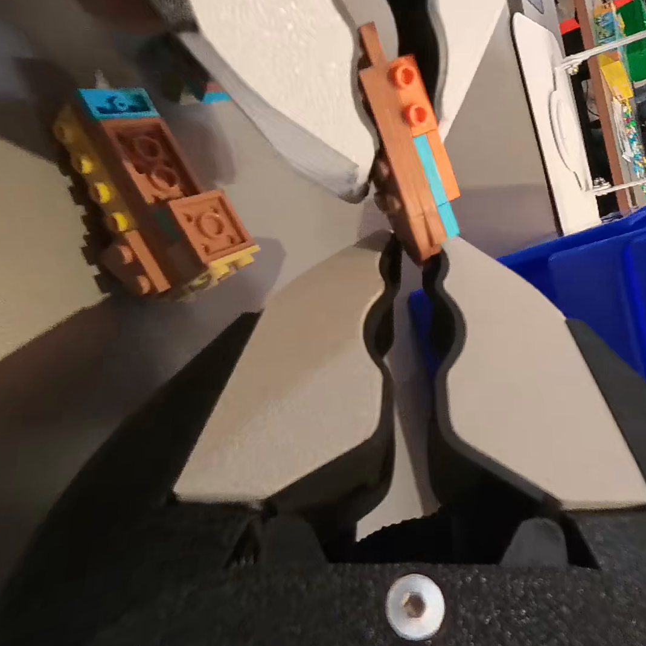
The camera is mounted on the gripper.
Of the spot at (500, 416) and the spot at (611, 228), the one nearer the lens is the spot at (500, 416).
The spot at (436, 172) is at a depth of 103 mm.
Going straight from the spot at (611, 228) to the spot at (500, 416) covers 119 mm.
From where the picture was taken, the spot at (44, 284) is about 127 mm away.
